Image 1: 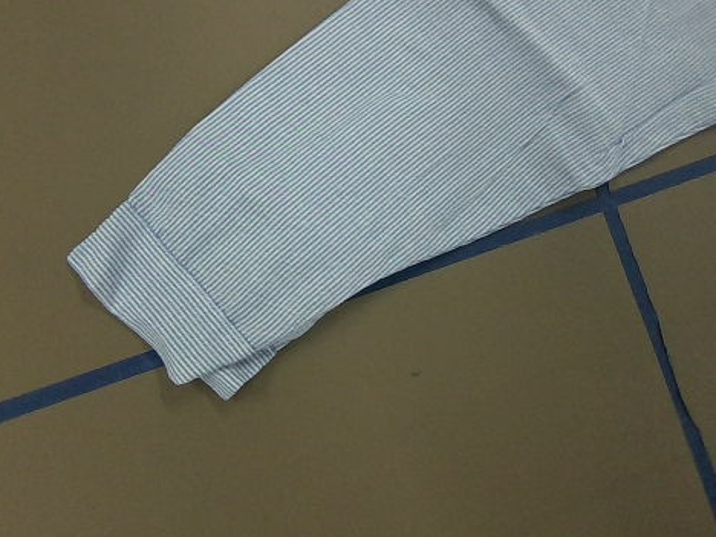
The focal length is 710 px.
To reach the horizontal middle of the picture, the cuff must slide right.
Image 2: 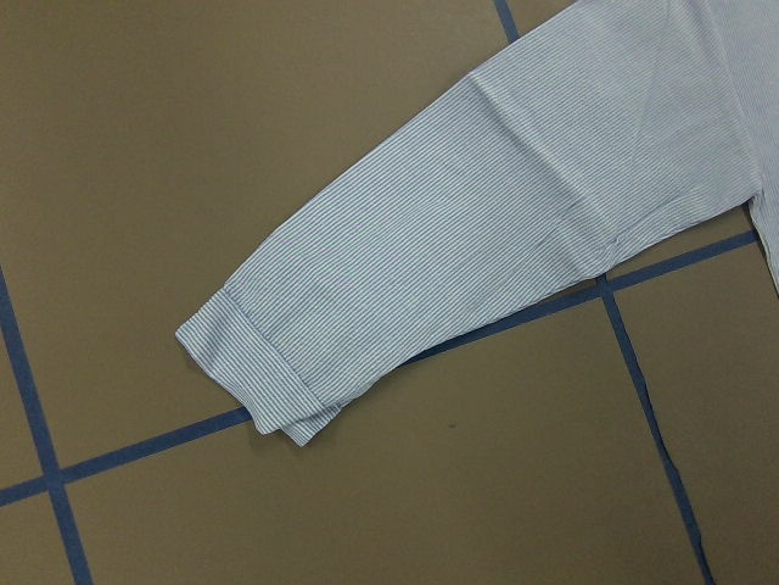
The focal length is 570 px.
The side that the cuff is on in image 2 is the left.
